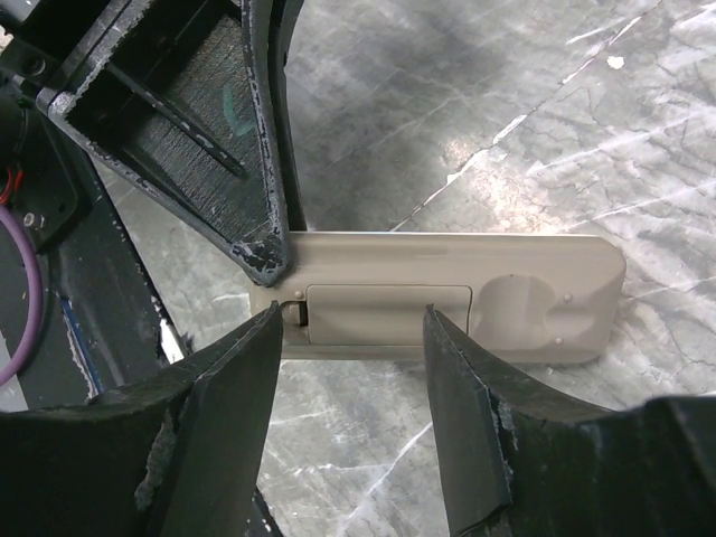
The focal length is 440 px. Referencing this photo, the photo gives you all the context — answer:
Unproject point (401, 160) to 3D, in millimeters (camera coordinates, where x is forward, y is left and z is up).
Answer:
(219, -17, 52)

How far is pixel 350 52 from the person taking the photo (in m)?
0.240

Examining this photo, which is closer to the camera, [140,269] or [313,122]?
[313,122]

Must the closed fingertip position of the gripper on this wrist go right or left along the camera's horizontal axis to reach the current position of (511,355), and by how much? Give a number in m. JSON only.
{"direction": "right", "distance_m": 0.058}

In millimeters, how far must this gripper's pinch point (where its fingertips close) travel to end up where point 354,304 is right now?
6

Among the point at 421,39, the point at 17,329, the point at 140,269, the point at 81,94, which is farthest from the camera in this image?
the point at 17,329

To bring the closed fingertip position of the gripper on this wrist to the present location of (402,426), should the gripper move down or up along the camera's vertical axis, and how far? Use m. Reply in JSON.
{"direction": "down", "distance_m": 0.053}

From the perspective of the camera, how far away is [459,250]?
0.152m

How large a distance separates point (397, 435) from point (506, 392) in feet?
0.423

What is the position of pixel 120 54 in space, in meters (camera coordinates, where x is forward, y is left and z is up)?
(0.126, 0.071, 0.062)

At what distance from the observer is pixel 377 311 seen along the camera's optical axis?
0.502ft

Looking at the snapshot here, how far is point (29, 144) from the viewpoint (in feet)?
1.029

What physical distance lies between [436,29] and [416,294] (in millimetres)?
151

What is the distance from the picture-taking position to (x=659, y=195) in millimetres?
175

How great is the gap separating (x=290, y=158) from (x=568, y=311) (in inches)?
4.41

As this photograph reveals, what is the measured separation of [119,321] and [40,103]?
172mm

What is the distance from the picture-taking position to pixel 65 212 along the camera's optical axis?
0.291 meters

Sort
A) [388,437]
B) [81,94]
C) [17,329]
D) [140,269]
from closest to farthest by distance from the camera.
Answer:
[81,94] → [388,437] → [140,269] → [17,329]

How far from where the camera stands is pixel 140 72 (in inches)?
5.35

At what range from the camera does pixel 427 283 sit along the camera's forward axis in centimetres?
15.0

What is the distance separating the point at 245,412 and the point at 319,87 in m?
0.192

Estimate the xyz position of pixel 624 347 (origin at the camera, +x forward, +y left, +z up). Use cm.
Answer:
(17.1, -10.1, -3.2)

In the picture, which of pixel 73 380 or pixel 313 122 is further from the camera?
pixel 73 380

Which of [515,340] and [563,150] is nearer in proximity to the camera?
[515,340]

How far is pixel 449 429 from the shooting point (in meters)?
0.104

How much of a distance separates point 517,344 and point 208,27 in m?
0.148

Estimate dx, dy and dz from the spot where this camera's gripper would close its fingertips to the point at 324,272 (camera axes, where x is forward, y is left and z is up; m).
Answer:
(0.001, 0.009, 0.016)
